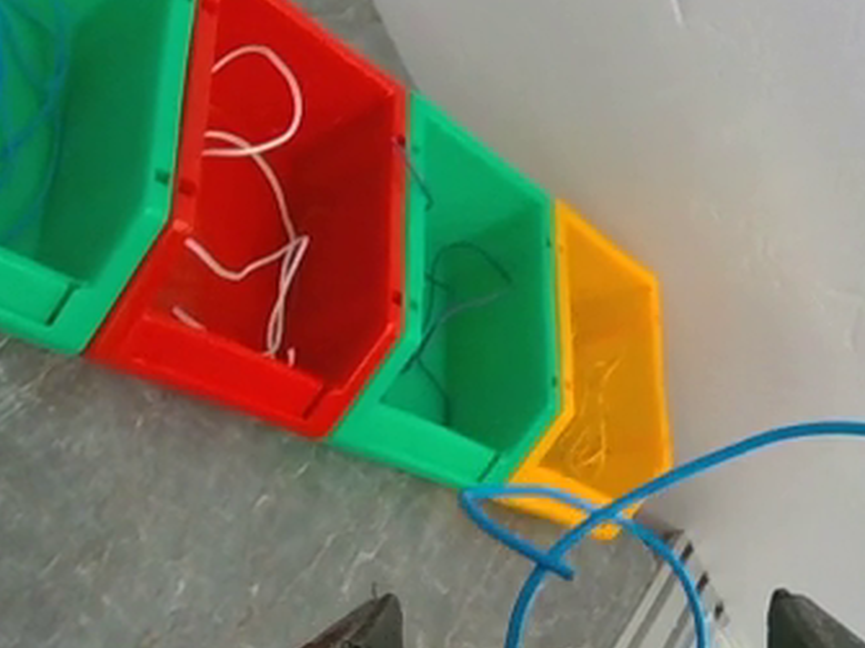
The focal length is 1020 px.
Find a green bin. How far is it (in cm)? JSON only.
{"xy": [458, 404], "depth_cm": 59.5}
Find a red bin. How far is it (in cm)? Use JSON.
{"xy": [218, 277], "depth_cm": 48.0}
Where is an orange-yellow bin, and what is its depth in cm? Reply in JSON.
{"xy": [608, 442], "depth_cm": 67.0}
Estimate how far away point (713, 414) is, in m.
0.75
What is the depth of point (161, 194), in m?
0.37
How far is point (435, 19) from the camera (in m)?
0.69
